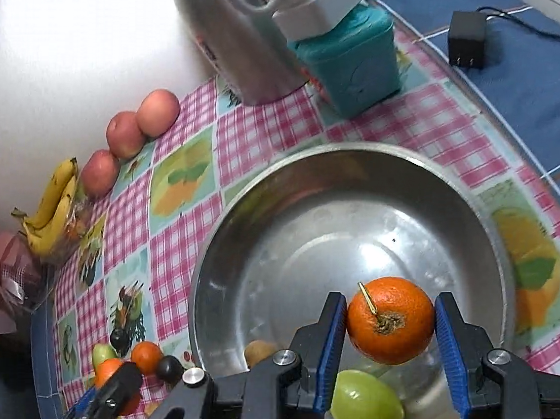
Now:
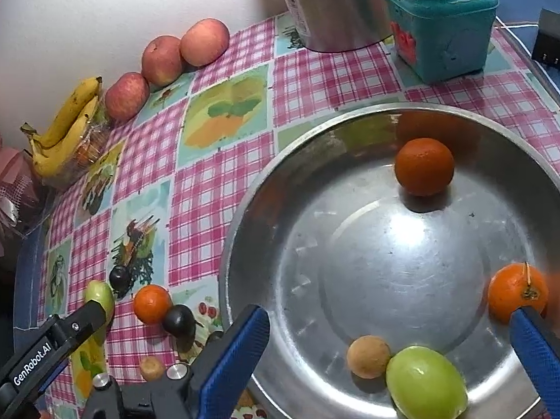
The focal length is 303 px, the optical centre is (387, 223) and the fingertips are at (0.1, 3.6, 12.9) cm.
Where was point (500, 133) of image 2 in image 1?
[404, 158]
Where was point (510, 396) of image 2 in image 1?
[447, 405]
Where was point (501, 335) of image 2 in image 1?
[434, 350]
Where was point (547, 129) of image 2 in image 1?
[466, 137]
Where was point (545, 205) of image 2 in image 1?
[458, 219]
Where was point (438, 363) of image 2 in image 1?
[368, 383]
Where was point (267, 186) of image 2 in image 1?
[214, 245]
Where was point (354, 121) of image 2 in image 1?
[275, 174]
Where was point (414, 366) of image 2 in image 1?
[344, 388]
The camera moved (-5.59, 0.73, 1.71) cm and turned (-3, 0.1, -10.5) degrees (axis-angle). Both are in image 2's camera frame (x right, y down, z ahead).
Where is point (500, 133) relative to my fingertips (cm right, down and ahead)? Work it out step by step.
Same point in image 1: (404, 158)
Lens distortion: too large to triangulate
Estimated depth ≈ 19.0 cm
Right of the camera ≈ 7.7 cm
Down from the camera ≈ -6.2 cm
From the fingertips = (right, down, depth) - fingertips = (7.7, -6.2, 19.0) - (0.1, 3.6, 12.9) = (7.6, -9.8, 6.1) cm
Would the fingertips close on that exact spot? no
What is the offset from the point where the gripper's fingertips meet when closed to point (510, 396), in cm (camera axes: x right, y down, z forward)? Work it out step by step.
Same point in image 1: (447, 405)
Lens distortion: too large to triangulate
Estimated depth ≈ 14.5 cm
Right of the camera ≈ 7.2 cm
Down from the camera ≈ 10.1 cm
From the fingertips = (right, down, depth) - fingertips = (7.2, 10.1, 14.5) - (0.1, 3.6, 12.9) = (7.1, 6.5, 1.6) cm
Would the fingertips close on that exact spot? no
